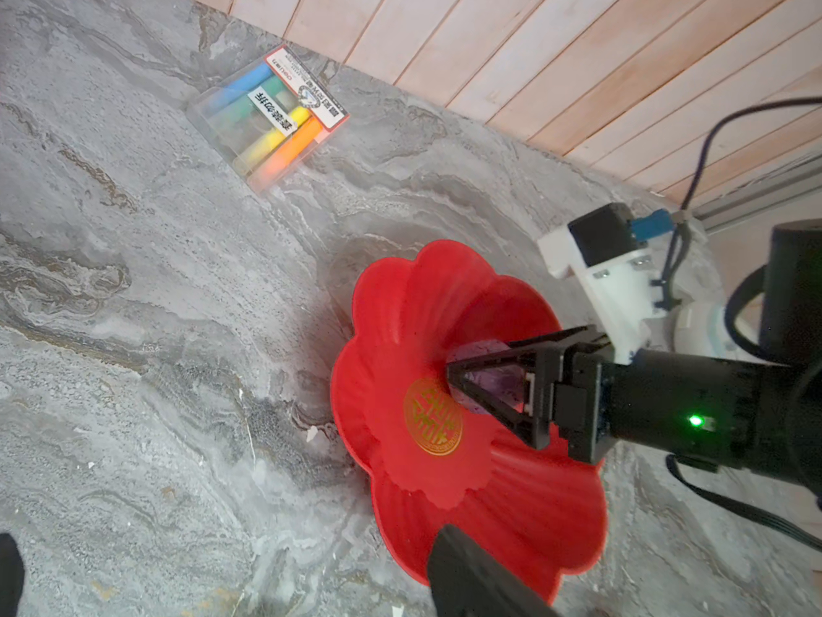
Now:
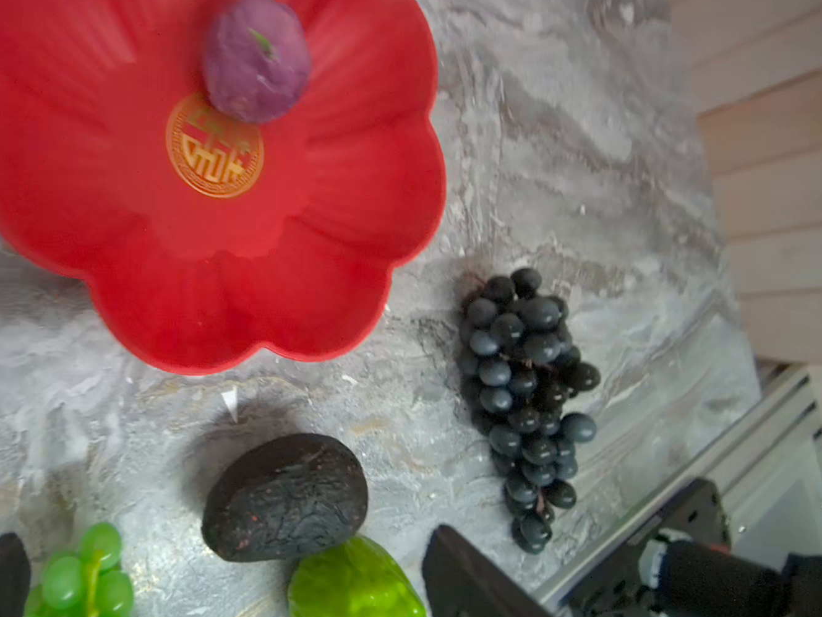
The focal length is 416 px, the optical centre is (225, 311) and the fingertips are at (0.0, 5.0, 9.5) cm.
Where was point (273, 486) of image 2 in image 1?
out of view
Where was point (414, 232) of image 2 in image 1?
[576, 553]
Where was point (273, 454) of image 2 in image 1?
out of view
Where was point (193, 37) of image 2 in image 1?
[441, 347]
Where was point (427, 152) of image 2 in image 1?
[591, 496]
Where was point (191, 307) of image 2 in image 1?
[398, 522]
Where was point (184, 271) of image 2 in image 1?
[394, 493]
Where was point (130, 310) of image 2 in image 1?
[379, 504]
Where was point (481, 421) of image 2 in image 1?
out of view
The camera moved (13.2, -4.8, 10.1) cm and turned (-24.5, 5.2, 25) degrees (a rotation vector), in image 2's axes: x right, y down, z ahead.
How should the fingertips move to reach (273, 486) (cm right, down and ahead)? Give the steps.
In image 1: out of view, so can't triangulate
Depth ≈ 20.5 cm
Right of the camera ≈ 2.3 cm
Down from the camera ≈ 8.0 cm
Offset = (right, down, depth) − fingertips = (2.3, 8.0, 20.5) − (0.0, 5.0, 9.5) = (2.3, 3.0, 11.0) cm
If I closed now, would that point be between the fingertips? no
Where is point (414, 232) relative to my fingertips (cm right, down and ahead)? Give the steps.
In image 1: (576, 553)
Lens distortion: small
Without the rotation = (576, 553) rotated by (24.5, -5.2, -25) degrees = (520, 214)
Parallax in x = 520 − 414 = 106 px
Pixels from centre = 520 − 225 = 295 px
Depth = (focal length × move right − pixels from centre × move ahead) / parallax = (416 × 13.2 − 295 × 10.1) / 106 = (5491.2 − 2979.5) / 106 = 2511.7 / 106 = 23.7 cm
Right of the camera ≈ 10.7 cm
Down from the camera ≈ -4.2 cm
Offset = (right, down, depth) − fingertips = (10.7, -4.2, 23.7) − (0.0, 5.0, 9.5) = (10.7, -9.2, 14.2) cm
If I closed now, would that point be between the fingertips? no
